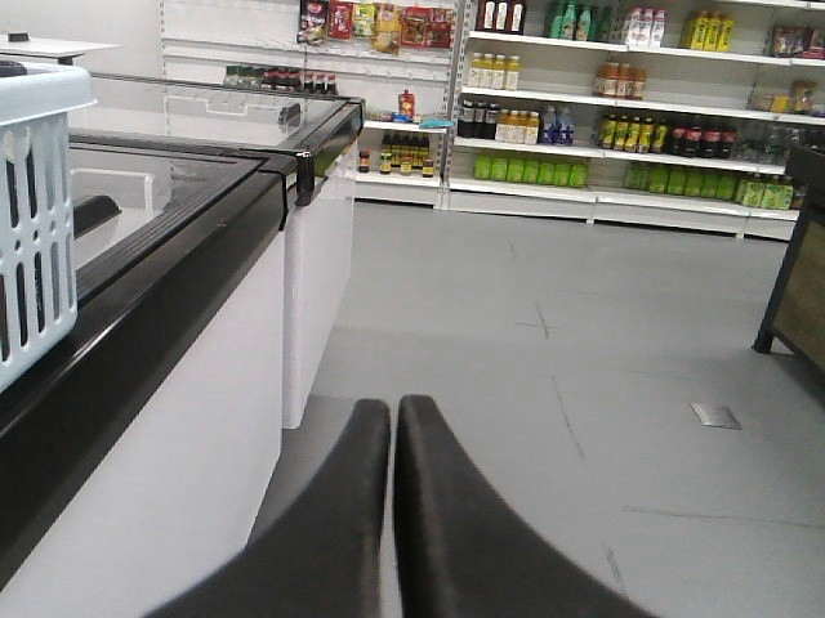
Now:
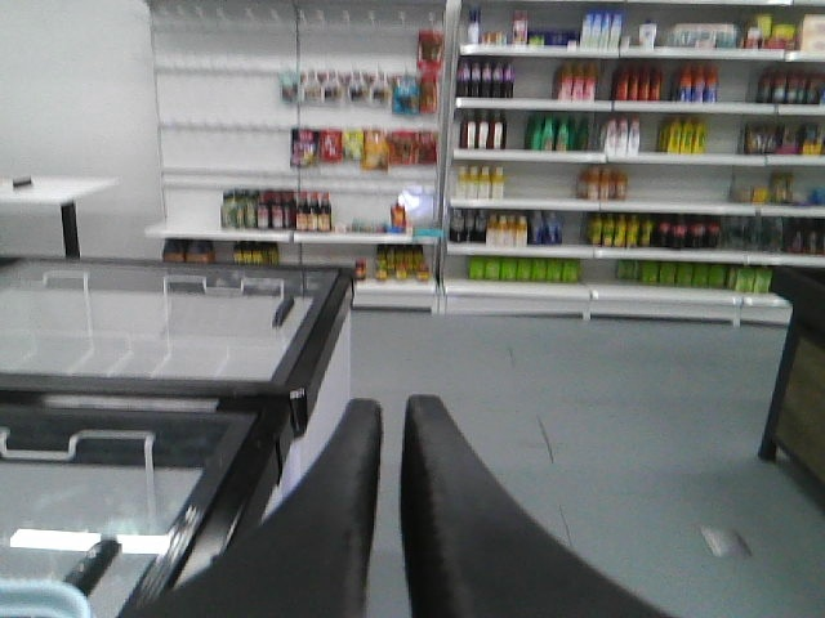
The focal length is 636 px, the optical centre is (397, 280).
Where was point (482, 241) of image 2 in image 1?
[491, 137]
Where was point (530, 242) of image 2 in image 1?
[540, 140]
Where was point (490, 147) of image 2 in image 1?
[507, 31]
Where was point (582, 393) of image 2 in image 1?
[580, 283]
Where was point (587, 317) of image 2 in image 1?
[590, 222]
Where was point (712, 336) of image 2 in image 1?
[714, 246]
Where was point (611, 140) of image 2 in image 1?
[634, 32]
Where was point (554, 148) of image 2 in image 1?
[574, 37]
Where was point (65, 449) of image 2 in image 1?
hidden
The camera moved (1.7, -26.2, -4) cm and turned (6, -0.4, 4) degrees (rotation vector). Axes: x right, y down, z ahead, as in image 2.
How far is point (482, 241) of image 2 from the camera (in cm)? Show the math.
In image 1: (491, 137)
Lens distortion: small
With the camera's turn undone = (491, 137) rotated by (-6, 0.4, -4) degrees = (486, 199)
Disparity in y = 199 - 241 = -42 px
Pixels from centre = 199 - 280 = -81 px
Depth = (focal length * move down - pixels from centre * move ahead) / disparity = (636 * (-26.2) - (-81) * (-4)) / (-42) = (-16663.2 - 324) / (-42) = -16987.2 / (-42) = 404.5 cm
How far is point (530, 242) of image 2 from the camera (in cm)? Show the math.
In image 1: (540, 140)
Lens distortion: small
With the camera's turn undone = (540, 140) rotated by (-6, 0.4, -4) degrees = (534, 199)
Disparity in y = 199 - 242 = -43 px
Pixels from centre = 199 - 280 = -81 px
Depth = (focal length * move down - pixels from centre * move ahead) / disparity = (636 * (-26.2) - (-81) * (-4)) / (-43) = (-16663.2 - 324) / (-43) = -16987.2 / (-43) = 395.1 cm
